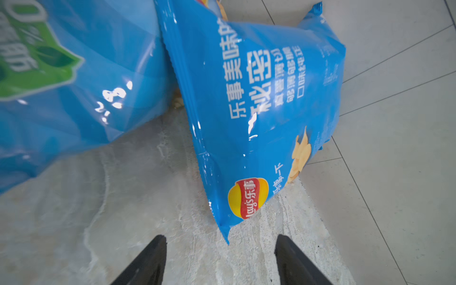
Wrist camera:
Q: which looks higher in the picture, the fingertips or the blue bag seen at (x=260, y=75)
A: the blue bag seen at (x=260, y=75)
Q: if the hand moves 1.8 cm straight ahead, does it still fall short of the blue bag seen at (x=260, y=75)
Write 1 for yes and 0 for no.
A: 1
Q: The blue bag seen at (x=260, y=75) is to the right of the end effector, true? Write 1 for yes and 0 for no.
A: 1
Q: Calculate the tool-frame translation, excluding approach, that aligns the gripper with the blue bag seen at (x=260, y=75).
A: right by 2.1 cm, up by 8.3 cm
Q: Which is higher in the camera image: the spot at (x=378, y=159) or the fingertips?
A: the spot at (x=378, y=159)
